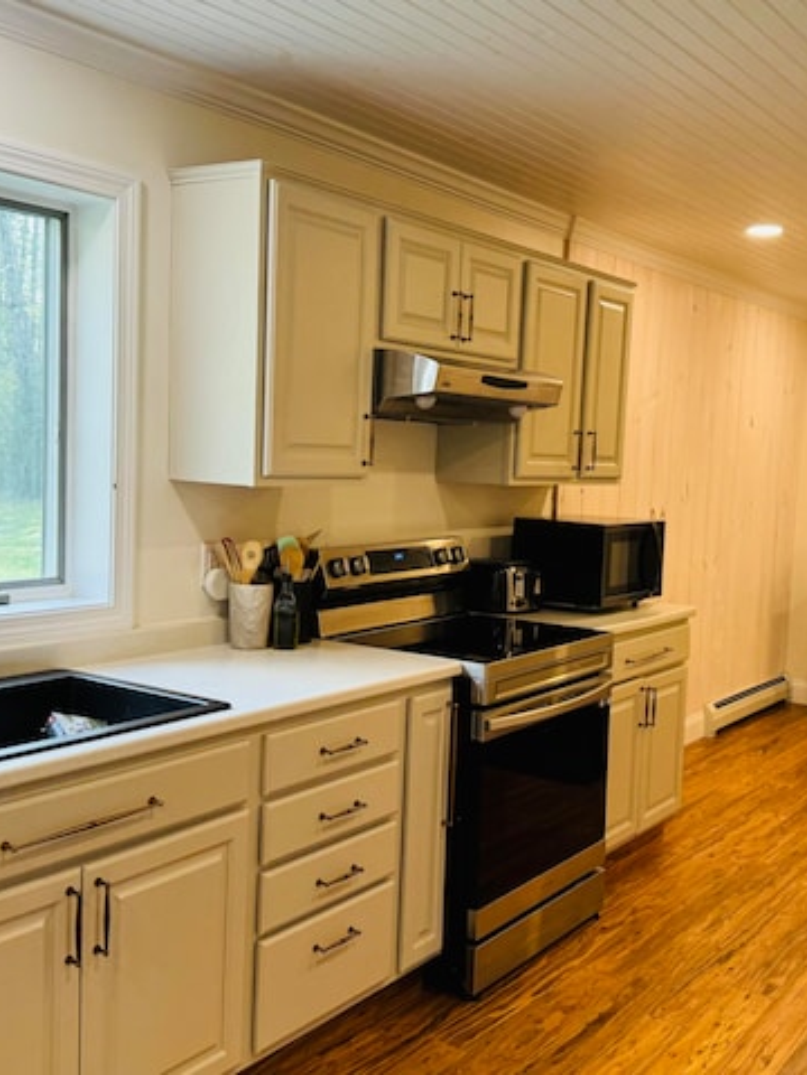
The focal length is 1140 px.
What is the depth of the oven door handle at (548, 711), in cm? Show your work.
Edge pixels: (471, 729), (610, 689)
Physical size ≈ 39.8 cm
Size in pixels = √((610 − 471)² + (729 − 689)²) = 145 px
Depth = focal length × physical size / size in pixels = 1140 × 39.8 / 145 = 312.9 cm
